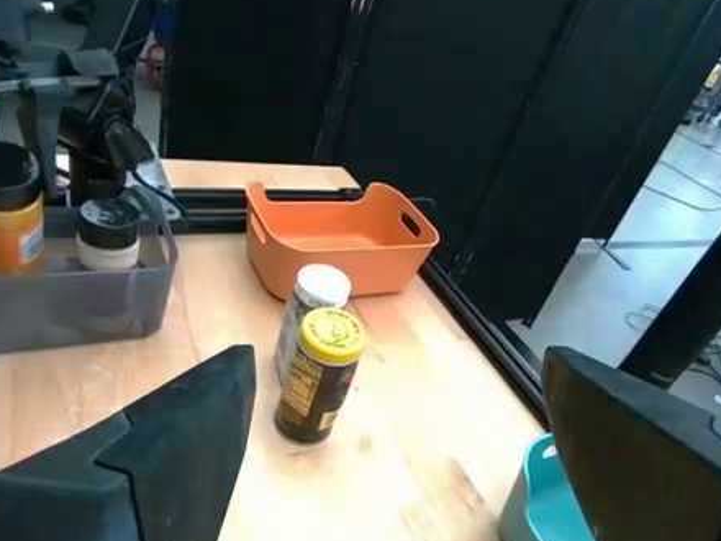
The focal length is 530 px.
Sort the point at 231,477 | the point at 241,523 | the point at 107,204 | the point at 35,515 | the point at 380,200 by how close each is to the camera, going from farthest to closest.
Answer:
the point at 380,200, the point at 107,204, the point at 241,523, the point at 231,477, the point at 35,515

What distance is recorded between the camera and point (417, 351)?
0.557m

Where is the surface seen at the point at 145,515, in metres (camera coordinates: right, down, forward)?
(-0.025, 0.029, 0.061)

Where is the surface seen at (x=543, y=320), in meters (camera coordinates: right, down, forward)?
(0.774, 0.212, 2.262)

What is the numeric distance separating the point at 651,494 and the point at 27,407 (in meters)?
0.428

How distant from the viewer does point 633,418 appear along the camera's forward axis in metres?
0.076

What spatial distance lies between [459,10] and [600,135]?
0.694m

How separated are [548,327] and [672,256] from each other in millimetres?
1528

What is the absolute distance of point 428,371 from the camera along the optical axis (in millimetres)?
538

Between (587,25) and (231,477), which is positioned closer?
(231,477)

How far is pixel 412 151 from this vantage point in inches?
56.95

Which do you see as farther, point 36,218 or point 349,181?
point 349,181

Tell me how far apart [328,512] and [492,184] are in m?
1.355

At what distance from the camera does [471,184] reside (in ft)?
5.178

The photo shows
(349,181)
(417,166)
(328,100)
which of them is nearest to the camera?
(349,181)

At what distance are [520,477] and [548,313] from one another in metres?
2.075

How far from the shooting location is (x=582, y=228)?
194.6 centimetres

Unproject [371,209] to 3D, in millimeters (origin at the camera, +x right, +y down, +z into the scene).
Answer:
(13, -79, 682)

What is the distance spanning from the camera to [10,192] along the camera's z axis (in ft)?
1.130

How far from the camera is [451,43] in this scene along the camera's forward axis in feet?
4.248

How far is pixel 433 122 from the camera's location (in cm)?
141.0

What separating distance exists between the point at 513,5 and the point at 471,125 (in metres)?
0.305

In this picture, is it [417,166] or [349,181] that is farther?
[417,166]
